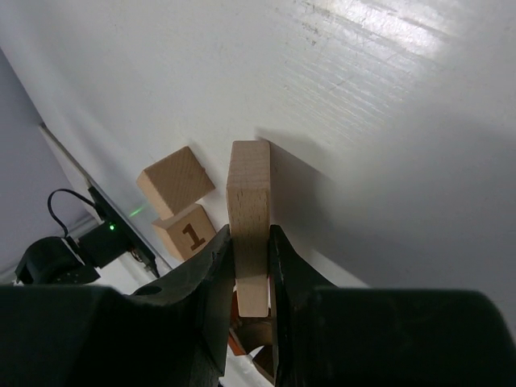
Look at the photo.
Is the tan cubes at <176, 181> positioned nearer to the camera than the light tan bar at <248, 181>, or farther away from it? Answer with closer or farther.
Farther.
Quick question: if the gripper goes left, does it move toward the tan cubes at <176, 181>?
Yes.
